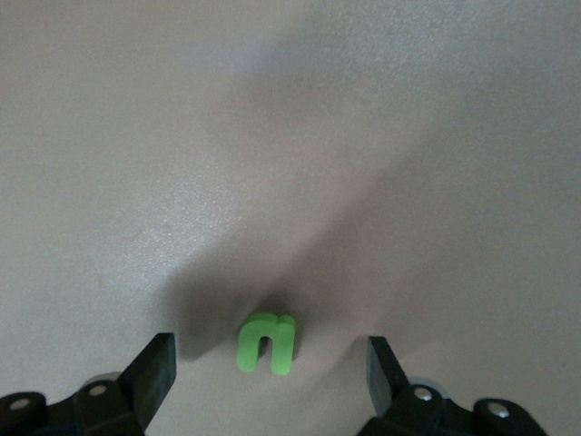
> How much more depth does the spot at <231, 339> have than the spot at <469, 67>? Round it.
2cm
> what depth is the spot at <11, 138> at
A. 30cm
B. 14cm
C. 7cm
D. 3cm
B
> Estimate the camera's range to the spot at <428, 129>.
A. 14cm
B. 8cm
A
